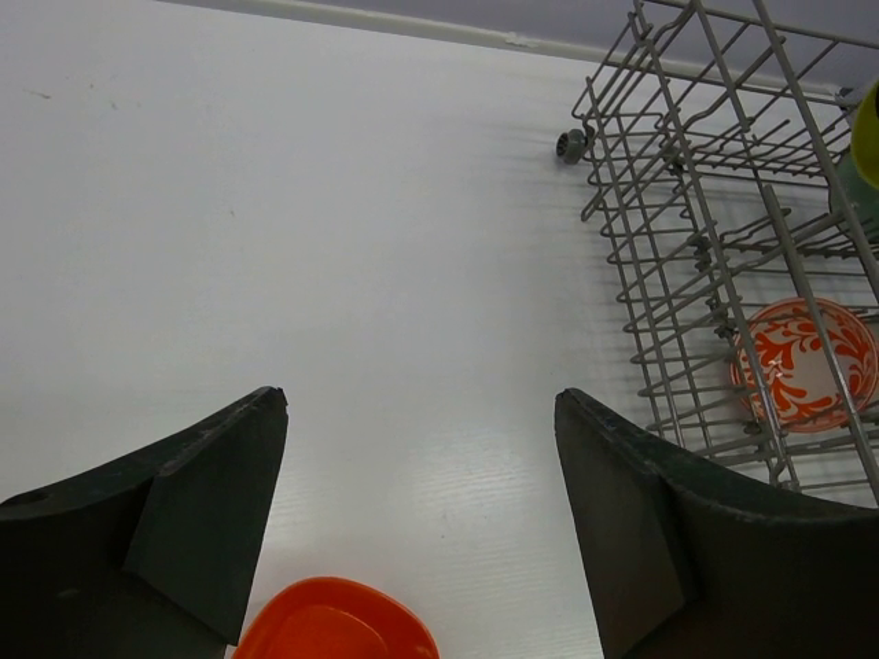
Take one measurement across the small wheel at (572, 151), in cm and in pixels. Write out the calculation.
Physical size ≈ 3.3 cm
Edges: (572, 129), (572, 164)
Apparent size = 164 - 129 = 35 px
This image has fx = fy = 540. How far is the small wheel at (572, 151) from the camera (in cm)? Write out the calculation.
Depth = focal length × physical size / apparent size = 540 × 3.3 / 35 = 50.9 cm
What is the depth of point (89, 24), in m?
0.484
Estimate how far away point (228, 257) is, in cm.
43.2
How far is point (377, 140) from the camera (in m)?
0.517
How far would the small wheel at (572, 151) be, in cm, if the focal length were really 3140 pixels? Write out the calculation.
Depth = focal length × physical size / apparent size = 3140 × 3.3 / 35 = 296.1 cm
